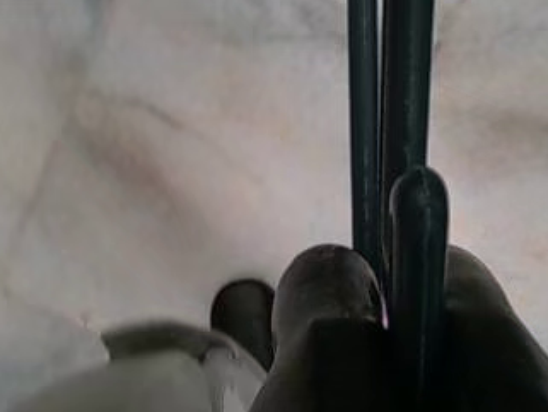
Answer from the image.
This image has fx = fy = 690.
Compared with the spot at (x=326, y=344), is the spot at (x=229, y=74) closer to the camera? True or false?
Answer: False
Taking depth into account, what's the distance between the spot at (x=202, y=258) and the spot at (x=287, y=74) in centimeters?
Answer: 18.1cm
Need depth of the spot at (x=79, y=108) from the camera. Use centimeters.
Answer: 63.2cm
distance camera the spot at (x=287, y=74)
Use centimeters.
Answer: 62.1cm
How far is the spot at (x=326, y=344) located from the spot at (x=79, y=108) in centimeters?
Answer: 60.1cm
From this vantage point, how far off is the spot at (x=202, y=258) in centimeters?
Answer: 61.8cm
